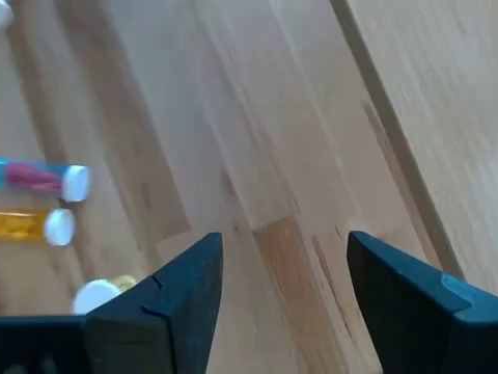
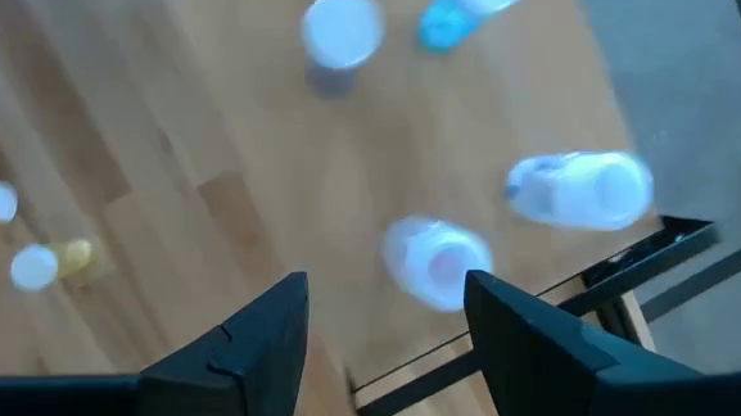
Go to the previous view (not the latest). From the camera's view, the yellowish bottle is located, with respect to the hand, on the left.
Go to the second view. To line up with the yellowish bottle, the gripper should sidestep left.
